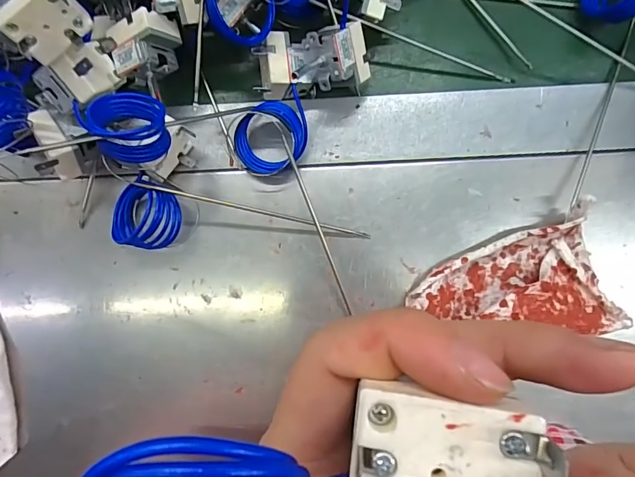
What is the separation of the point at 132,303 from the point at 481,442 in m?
0.262

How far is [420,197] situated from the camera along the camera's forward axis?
0.291 m

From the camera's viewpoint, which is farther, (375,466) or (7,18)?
(7,18)

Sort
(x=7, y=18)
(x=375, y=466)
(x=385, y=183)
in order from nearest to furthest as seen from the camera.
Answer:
(x=375, y=466) < (x=7, y=18) < (x=385, y=183)

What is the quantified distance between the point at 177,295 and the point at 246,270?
0.166 ft

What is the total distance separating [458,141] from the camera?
0.971 feet

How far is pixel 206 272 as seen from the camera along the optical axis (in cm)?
29.3

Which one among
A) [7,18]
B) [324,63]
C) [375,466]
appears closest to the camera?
[375,466]

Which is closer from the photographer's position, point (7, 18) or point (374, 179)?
point (7, 18)

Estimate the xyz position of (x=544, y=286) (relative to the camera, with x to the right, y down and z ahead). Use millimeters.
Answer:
(142, 30, 265)

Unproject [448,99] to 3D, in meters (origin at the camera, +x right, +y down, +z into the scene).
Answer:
(0.093, -0.098, 0.298)

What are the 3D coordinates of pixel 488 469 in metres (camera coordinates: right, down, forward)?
(0.033, 0.044, 0.081)

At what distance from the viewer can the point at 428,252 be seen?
0.948 ft

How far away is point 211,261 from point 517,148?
0.743 feet

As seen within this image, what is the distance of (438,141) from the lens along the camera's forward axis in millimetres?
296

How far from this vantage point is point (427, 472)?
0.082 meters

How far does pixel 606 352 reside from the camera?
86mm

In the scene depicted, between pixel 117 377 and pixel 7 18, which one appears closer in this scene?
pixel 7 18

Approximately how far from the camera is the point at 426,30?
1.016ft

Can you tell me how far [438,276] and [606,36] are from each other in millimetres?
214

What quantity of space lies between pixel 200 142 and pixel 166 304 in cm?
11.6

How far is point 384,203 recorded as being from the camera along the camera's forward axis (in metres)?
0.292

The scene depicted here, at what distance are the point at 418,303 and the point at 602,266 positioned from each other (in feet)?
0.419
